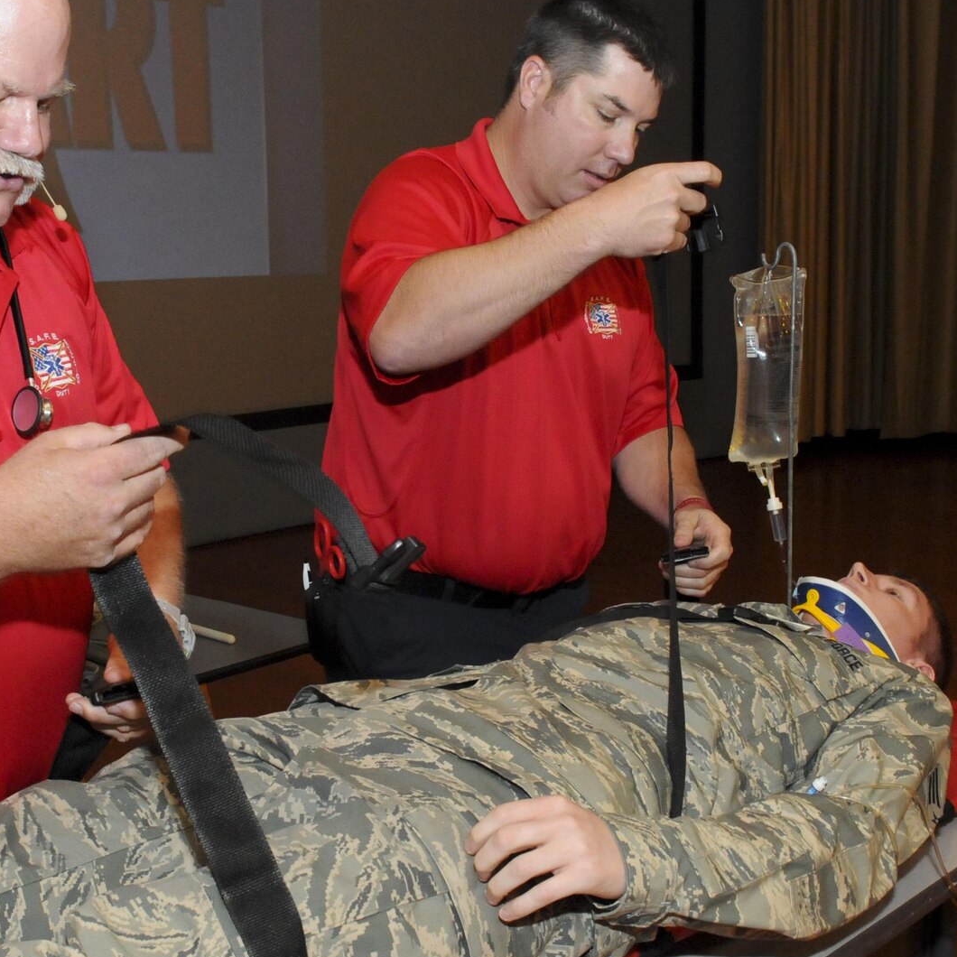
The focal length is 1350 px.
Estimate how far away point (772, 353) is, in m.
2.004
